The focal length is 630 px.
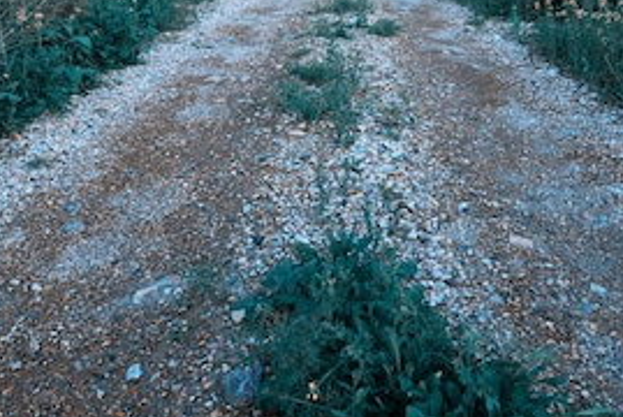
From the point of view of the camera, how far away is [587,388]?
2.87 metres

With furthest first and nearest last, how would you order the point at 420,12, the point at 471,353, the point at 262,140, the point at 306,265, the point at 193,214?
the point at 420,12 → the point at 262,140 → the point at 193,214 → the point at 306,265 → the point at 471,353

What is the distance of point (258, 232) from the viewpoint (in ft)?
13.4

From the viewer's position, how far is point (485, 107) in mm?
6208

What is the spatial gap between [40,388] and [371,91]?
4.28 m

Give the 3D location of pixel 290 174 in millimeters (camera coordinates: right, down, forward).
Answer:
(-141, -277, 4781)

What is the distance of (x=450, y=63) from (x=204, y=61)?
125 inches

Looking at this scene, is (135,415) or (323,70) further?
(323,70)

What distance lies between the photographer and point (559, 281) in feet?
11.7

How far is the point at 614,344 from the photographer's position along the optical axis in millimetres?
3118

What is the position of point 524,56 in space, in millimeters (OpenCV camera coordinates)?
(2816, -2000, 7883)

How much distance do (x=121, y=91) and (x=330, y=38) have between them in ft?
9.92

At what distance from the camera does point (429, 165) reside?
4.94 m

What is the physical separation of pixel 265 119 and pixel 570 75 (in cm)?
362

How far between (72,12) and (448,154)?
17.8 ft

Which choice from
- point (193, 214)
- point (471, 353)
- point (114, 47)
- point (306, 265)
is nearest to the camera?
point (471, 353)

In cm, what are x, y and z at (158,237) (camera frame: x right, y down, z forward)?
(-95, 15, 420)

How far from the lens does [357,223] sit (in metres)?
4.05

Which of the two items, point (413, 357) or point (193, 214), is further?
point (193, 214)

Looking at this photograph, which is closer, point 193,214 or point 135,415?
point 135,415

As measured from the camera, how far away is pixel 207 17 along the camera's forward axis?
441 inches

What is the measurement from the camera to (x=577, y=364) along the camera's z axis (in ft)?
9.84

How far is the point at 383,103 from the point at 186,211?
252 centimetres
